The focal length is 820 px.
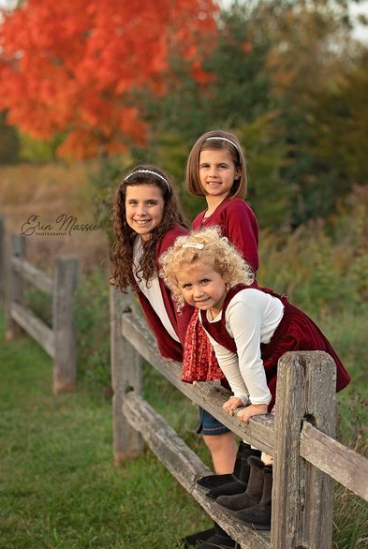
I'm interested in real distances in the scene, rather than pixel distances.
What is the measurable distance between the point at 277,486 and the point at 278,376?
1.30 feet

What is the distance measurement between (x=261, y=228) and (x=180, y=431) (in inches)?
228

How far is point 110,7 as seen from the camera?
41.0 feet

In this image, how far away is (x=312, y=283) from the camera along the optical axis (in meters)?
8.71

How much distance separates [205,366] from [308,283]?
496cm

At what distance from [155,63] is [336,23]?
6514 mm

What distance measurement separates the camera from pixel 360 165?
1374 centimetres

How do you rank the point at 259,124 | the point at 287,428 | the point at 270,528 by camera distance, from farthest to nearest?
the point at 259,124, the point at 270,528, the point at 287,428

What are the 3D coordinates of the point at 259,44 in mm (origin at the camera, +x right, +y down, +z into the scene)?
(1166, -3531, 12681)

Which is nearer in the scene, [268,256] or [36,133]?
[268,256]

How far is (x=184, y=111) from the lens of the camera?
1248cm

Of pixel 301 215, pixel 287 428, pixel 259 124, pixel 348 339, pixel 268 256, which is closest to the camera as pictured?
pixel 287 428

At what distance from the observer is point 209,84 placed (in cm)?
1307

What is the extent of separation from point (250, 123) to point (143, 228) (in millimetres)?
8881

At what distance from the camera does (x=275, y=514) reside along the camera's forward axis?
2.89 meters

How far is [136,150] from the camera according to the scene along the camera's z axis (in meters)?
11.6

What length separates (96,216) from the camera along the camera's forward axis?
580 centimetres

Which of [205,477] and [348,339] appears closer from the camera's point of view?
[205,477]

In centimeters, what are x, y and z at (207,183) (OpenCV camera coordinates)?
(11, -43, 384)

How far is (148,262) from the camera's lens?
12.7 ft

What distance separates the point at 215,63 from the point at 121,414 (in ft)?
27.1

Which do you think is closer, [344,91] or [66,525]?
[66,525]

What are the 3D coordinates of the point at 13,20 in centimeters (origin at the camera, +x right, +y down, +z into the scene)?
(-277, -413, 1347)
